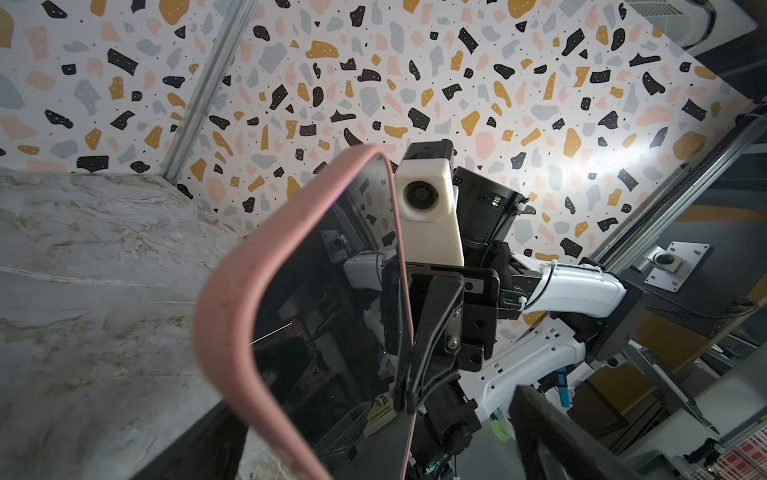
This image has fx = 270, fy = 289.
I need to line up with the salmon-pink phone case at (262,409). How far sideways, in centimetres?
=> 2.0cm to the left.
